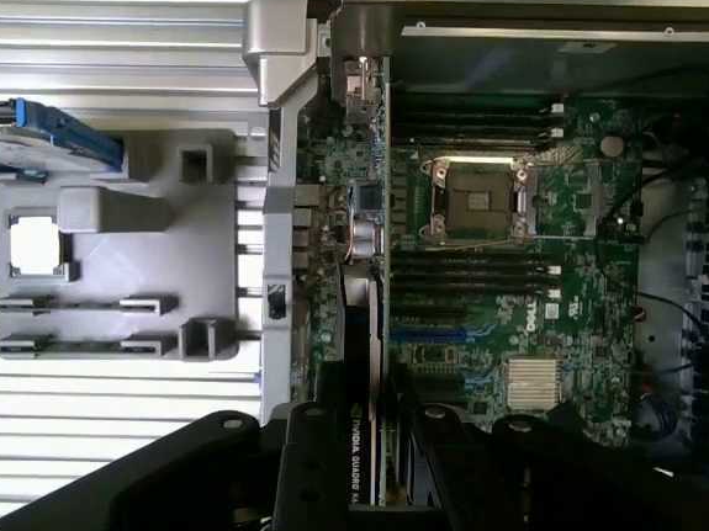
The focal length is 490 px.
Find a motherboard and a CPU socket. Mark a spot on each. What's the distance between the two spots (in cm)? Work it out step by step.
Motherboard: pixel (512, 306), depth ~ 42.1 cm
CPU socket: pixel (481, 196), depth ~ 41.7 cm
Difference across the image ~ 9.9 cm
Depth difference = 42.1 - 41.7 = 0.4 cm
Straight-line distance = sqrt(difference across the image**2 + depth difference**2) = sqrt(9.9**2 + 0.4**2) = 9.9 cm
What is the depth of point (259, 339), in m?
0.445
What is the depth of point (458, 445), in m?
0.096
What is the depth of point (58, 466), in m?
0.454
